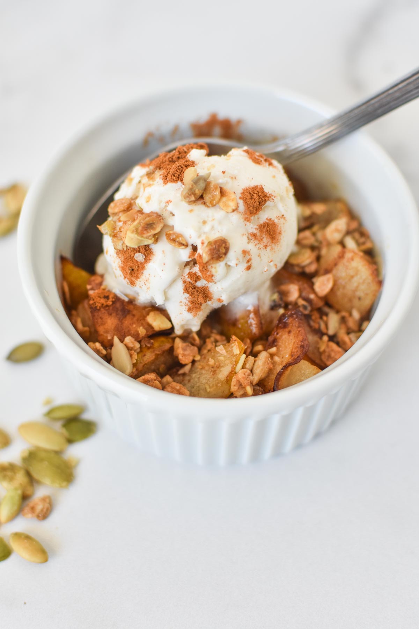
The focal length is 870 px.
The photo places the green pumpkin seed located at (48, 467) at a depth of 9 inches.
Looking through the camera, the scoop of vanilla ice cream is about 8 inches away.
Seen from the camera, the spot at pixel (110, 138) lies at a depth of 9 inches.
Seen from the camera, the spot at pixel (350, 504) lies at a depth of 8 inches.
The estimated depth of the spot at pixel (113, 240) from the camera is 8 inches.
